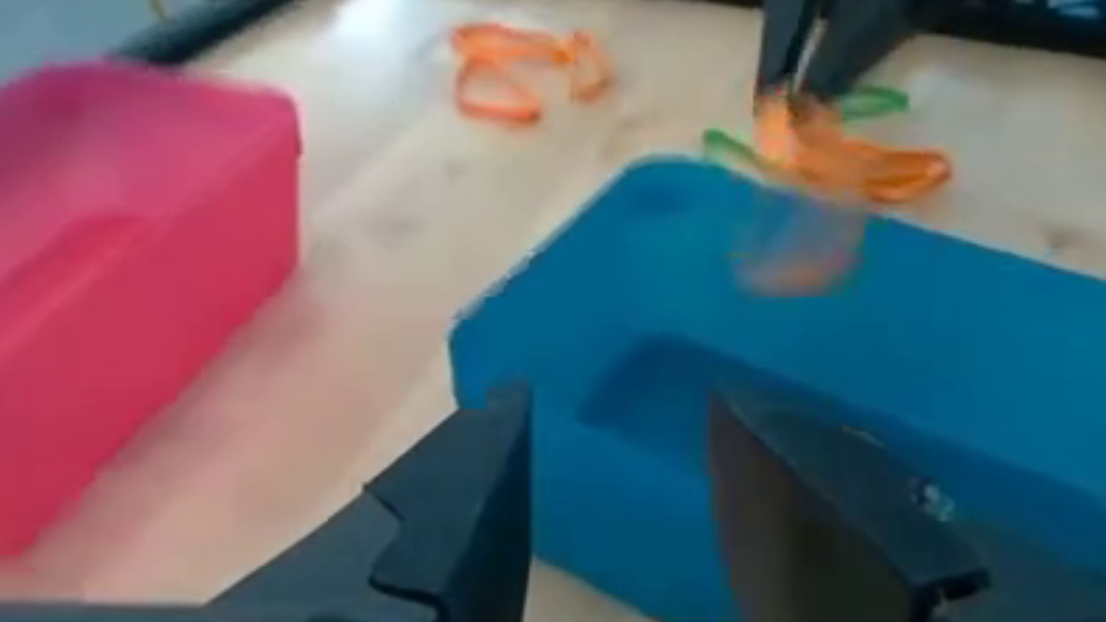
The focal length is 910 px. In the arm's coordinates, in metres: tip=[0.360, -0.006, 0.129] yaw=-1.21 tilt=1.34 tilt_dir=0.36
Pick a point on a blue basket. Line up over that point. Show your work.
Blue basket: at (1085, 402)
Going straight down, the gripper lands: below the picture
Offset right in the picture ≈ 0.150 m
Offset up in the picture ≈ 0.117 m
Picture right, in the arm's axes = (cos(yaw), sin(yaw)) = (cos(-1.21), sin(-1.21)) = (0.353, -0.936)
Picture up, in the arm's axes = (-sin(yaw), cos(yaw)) = (0.936, 0.353)
Move = offset right × picture right + offset up × picture up = 0.150 × (0.353, -0.936) + 0.117 × (0.936, 0.353) = (0.162, -0.099) m
Goal = tip + move = (0.360, -0.006) + (0.162, -0.099) = (0.522, -0.105) m
Length of the move = √(0.162² + (-0.099)²) = 0.190 m
Lined up to begin with (within 0.02 m)? 0.190 ≥ 0.02, so no
